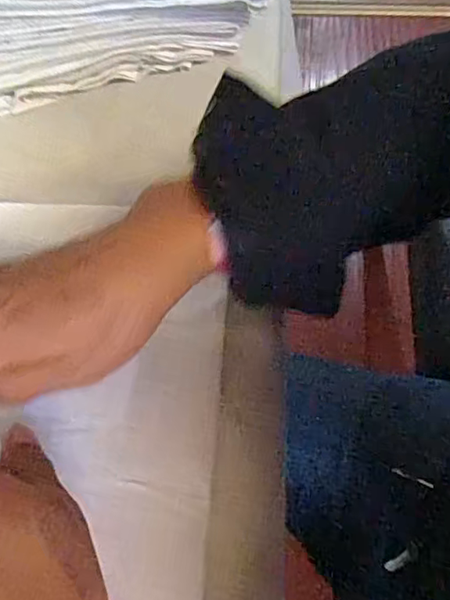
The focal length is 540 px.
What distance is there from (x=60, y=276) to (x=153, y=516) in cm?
14.3

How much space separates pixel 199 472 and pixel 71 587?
115 mm

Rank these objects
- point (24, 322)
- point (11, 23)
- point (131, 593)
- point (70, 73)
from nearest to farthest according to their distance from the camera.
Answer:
point (24, 322)
point (131, 593)
point (11, 23)
point (70, 73)

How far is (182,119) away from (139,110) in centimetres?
4.5

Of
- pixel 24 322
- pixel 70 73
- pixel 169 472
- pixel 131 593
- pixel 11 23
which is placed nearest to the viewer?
pixel 24 322

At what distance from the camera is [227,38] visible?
1.627ft

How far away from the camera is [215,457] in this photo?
0.325 metres

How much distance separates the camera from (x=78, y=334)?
252mm

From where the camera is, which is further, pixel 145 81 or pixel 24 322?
pixel 145 81

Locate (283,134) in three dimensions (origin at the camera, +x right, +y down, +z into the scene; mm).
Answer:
(36, -104, 332)

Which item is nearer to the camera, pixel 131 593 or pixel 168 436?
pixel 131 593

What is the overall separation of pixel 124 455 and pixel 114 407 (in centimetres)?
3.1

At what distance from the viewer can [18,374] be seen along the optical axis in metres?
0.256

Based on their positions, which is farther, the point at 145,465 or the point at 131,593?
the point at 145,465

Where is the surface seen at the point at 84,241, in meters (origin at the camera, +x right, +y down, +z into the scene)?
(-0.073, -0.031, 0.274)

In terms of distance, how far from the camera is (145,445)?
32.3cm

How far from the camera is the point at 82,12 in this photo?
436 mm

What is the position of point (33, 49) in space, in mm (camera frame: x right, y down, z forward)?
(-172, -225, 449)

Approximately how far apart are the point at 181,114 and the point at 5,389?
1.174ft

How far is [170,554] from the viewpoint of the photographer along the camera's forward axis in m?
0.295

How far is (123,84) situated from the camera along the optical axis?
1.632ft

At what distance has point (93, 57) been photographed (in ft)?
1.547

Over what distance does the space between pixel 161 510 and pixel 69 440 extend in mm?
68
